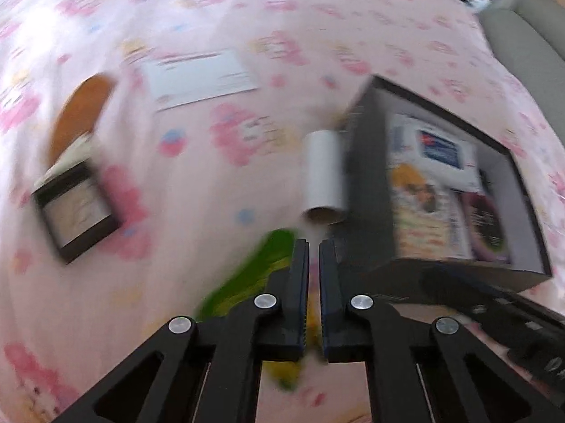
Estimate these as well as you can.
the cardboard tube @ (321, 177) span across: 4 cm
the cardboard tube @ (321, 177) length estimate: 11 cm
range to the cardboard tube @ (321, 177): 28 cm
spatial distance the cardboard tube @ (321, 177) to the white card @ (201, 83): 19 cm
